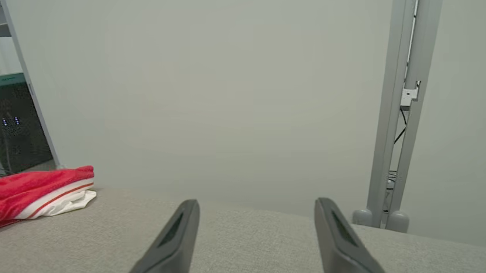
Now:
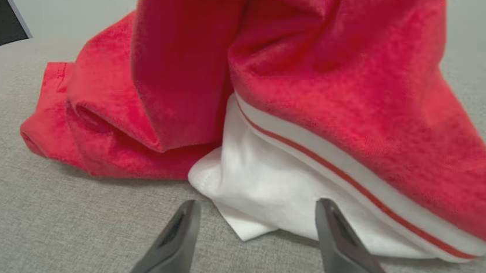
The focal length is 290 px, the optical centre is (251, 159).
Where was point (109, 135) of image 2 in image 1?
out of view
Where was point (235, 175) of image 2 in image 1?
out of view
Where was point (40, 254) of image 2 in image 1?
out of view
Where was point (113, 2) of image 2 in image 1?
[138, 140]
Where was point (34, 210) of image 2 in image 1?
out of view
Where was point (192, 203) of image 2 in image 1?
moved
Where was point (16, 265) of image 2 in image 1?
out of view
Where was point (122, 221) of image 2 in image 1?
out of view
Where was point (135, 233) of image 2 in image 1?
out of view
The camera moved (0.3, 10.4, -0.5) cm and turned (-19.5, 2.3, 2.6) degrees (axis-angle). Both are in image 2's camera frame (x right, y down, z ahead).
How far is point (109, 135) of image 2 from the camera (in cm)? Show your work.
In image 1: out of view, so can't triangulate
Estimated depth ≈ 15.0 cm
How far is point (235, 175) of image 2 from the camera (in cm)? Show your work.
In image 1: out of view, so can't triangulate
Estimated depth ≈ 12.5 cm
